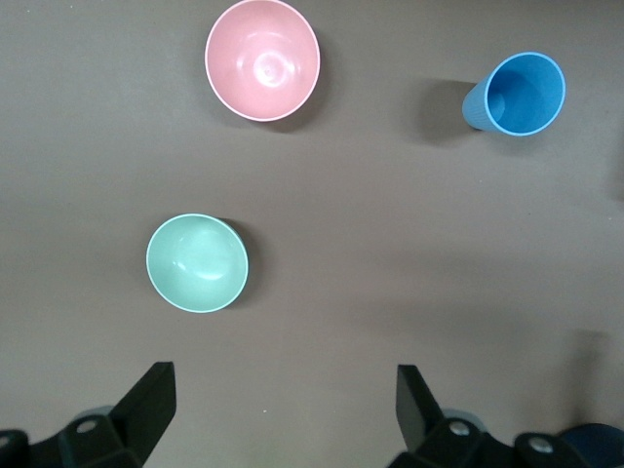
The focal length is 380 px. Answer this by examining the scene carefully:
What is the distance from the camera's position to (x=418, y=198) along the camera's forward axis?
51.9cm

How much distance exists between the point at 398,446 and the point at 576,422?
27.6 centimetres

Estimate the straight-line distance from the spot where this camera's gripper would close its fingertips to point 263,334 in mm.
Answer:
419

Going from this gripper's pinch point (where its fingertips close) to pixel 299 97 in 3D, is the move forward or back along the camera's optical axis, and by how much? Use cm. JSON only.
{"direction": "forward", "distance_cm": 30.3}

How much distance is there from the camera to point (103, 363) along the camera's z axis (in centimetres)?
58.7

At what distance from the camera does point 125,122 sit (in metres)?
0.512

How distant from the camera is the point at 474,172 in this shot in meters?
0.509

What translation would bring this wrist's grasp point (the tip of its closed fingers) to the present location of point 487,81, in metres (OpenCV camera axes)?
(0.192, -0.221, 0.227)

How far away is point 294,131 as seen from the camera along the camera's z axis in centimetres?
50.7

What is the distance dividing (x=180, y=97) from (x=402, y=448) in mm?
623

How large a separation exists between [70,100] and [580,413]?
2.867ft

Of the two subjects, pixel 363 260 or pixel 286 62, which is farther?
pixel 363 260

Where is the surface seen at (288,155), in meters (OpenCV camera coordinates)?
(-0.036, -0.109, 0.514)

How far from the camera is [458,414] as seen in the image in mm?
581

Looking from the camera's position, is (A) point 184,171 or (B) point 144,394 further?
(A) point 184,171

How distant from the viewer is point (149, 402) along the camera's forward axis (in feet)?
0.416

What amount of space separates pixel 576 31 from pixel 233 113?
1.476 ft

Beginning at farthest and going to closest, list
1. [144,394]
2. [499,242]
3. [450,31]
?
[499,242]
[450,31]
[144,394]

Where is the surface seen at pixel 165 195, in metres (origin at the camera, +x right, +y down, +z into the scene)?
(-0.211, -0.057, 0.531)

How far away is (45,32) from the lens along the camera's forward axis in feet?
1.616

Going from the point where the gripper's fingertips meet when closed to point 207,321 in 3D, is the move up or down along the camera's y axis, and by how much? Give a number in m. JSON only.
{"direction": "down", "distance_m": 0.069}

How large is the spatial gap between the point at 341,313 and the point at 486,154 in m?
0.298

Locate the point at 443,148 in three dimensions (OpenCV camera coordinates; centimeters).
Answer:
(17.2, -11.7, 50.5)

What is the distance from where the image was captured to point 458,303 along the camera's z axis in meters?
0.547

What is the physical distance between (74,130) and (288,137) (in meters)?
0.296

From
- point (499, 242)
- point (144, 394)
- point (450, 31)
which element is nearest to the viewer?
point (144, 394)

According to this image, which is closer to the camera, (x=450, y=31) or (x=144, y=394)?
(x=144, y=394)
